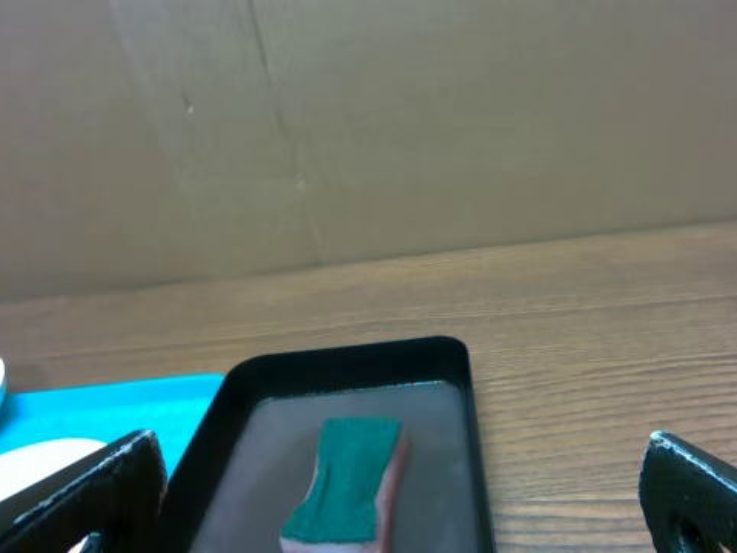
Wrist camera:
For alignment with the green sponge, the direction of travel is left.
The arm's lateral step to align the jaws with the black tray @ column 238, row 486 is 4.3 in to the left.
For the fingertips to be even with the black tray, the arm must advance 6.8 in.
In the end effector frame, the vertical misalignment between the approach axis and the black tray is 7.8 in down.
